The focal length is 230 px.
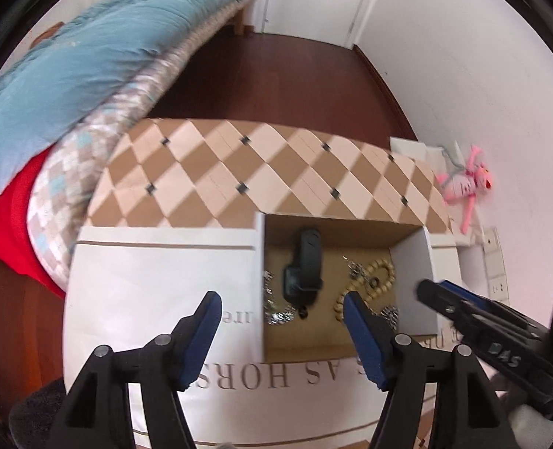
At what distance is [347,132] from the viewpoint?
104.4 cm

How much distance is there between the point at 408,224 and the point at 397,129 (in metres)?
1.263

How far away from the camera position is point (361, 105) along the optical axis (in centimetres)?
118.6

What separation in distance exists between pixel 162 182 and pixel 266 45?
180.6cm

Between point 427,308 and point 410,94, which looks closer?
point 427,308

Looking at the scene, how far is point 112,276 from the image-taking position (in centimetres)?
20.8

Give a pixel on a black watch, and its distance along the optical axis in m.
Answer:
(305, 272), 0.194 m

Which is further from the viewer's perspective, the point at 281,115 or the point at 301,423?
the point at 281,115

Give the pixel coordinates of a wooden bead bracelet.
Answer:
[381, 272]

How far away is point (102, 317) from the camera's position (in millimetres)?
186

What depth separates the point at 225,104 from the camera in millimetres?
999

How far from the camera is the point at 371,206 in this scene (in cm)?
29.8

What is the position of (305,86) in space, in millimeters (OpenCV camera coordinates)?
(166, -832, 1171)

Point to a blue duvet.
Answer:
(76, 66)

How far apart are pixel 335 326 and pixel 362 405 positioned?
0.111 meters

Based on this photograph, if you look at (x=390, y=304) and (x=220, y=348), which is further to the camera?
(x=390, y=304)

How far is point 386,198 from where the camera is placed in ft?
1.011

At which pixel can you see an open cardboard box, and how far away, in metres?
(412, 280), 0.220 metres

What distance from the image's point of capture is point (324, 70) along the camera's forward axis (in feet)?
4.326

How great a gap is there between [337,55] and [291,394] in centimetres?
220.1

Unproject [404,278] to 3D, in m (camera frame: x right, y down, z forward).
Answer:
(0.154, 0.064, 0.236)
